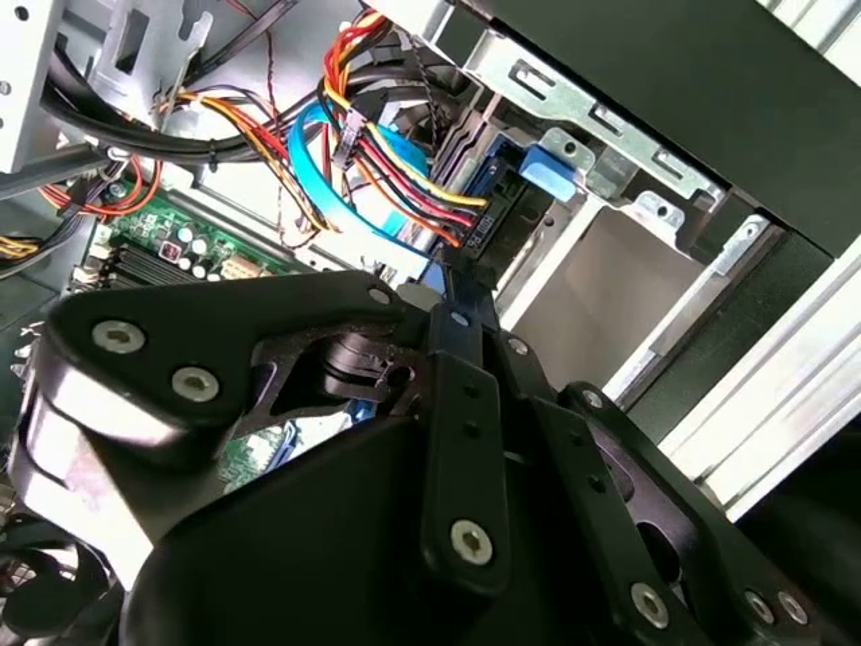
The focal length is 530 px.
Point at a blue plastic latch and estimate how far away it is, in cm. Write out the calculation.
Position in the image: (542, 168)
Edges: (525, 158), (576, 191)
Apparent size = sqrt((576 - 525)**2 + (191 - 158)**2) = 61 px
Actual size ~ 1.8 cm
Distance from the camera = focal length * actual size / apparent size = 530 * 1.8 / 61 = 15.6 cm
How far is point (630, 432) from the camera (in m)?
0.115
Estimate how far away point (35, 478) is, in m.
0.075
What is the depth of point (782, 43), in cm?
13.1
